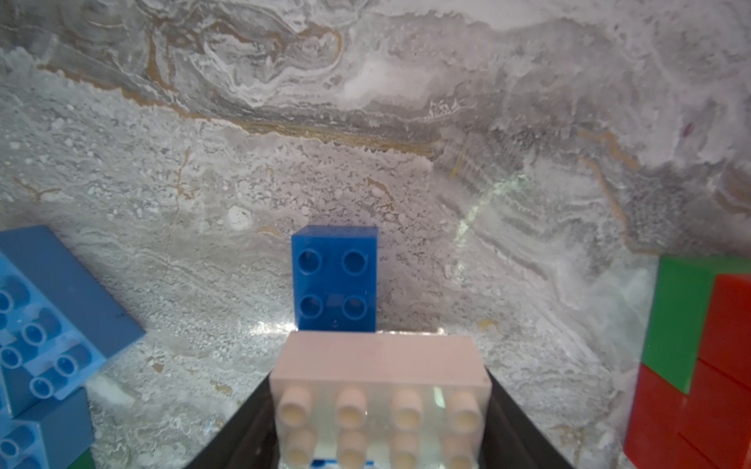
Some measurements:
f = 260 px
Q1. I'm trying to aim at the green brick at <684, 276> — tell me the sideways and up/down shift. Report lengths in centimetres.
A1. Right 12.2 cm, up 2.6 cm

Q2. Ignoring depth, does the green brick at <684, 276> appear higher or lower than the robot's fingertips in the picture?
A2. Higher

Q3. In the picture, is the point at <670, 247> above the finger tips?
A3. Yes

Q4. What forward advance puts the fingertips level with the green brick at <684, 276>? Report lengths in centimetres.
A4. 2.4 cm

